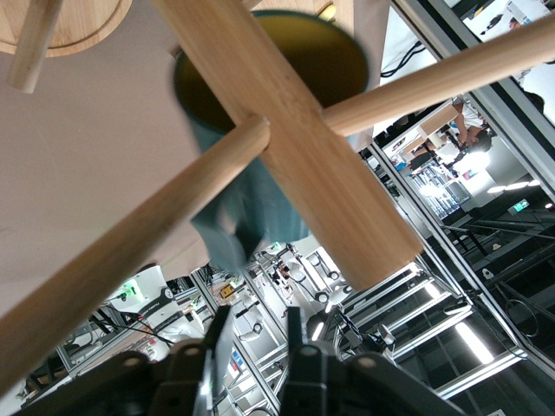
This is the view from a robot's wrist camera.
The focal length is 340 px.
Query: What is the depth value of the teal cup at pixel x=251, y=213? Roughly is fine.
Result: 0.13 m, roughly.
